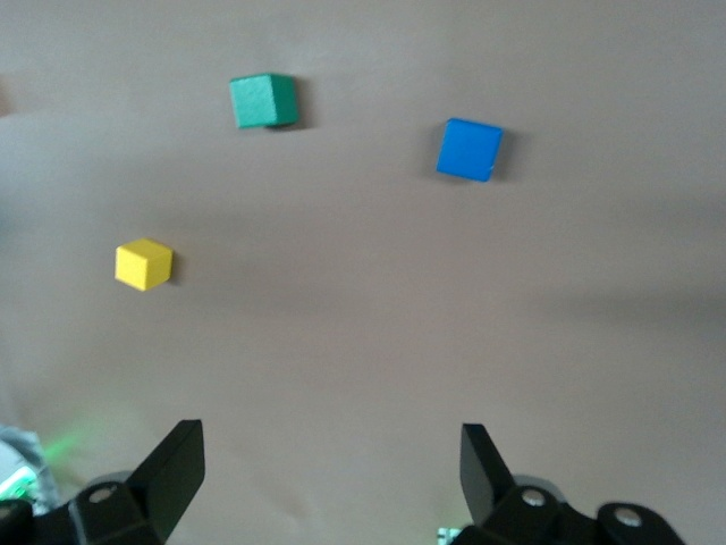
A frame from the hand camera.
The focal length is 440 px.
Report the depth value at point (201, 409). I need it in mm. approximately 704 millimeters
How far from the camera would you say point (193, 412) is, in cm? approximately 71.3 centimeters
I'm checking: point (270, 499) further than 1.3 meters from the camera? no
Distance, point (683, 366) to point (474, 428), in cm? approximately 43.5 centimeters
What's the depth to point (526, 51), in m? approximately 0.405 meters
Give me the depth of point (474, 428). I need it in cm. approximately 13.9 centimeters
